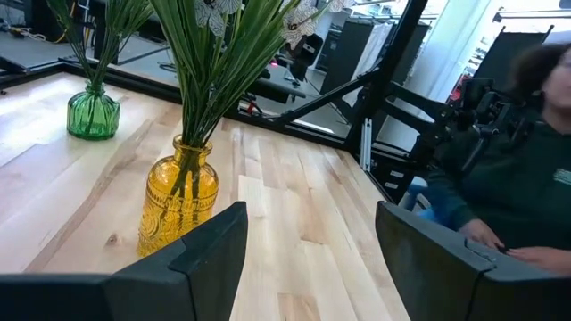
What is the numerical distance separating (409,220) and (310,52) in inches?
21.69

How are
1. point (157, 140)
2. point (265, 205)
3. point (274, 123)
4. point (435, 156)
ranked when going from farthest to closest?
1. point (435, 156)
2. point (274, 123)
3. point (157, 140)
4. point (265, 205)

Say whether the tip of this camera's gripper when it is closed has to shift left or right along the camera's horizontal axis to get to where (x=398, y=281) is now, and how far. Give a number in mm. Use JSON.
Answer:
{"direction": "right", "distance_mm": 24}

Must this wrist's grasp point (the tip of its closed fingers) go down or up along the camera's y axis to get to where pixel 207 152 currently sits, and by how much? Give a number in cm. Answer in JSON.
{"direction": "up", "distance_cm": 2.9}

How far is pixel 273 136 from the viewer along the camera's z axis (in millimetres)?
722

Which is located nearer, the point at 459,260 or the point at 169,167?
the point at 459,260

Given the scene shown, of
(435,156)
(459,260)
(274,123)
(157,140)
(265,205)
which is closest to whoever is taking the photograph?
(459,260)

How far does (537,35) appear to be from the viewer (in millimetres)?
2190

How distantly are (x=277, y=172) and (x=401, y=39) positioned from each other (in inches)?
18.26

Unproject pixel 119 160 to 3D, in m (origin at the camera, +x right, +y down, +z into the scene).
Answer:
(-0.240, -0.004, 0.410)

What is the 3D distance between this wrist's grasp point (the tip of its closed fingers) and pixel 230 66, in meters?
0.13

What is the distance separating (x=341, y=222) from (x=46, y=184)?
1.299ft

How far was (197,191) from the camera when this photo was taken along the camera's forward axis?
10.05 inches

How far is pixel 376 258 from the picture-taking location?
41.6 cm

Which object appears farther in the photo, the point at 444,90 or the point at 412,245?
the point at 444,90

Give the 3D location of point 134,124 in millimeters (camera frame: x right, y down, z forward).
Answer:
(-279, -72, 522)

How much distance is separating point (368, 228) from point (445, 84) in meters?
3.72

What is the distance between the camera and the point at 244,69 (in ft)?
0.67

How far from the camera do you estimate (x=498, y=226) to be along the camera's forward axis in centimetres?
70.4

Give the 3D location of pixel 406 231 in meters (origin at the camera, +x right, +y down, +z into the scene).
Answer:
(0.035, 0.020, 0.084)

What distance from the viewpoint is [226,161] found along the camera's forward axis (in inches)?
20.50

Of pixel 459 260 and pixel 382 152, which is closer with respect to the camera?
pixel 459 260

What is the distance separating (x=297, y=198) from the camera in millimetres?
493

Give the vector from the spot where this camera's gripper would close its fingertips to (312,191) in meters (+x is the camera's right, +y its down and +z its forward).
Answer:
(0.036, 0.032, 0.425)

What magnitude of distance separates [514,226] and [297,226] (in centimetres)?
59.0

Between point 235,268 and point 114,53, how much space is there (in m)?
0.43

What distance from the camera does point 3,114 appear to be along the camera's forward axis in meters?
0.41
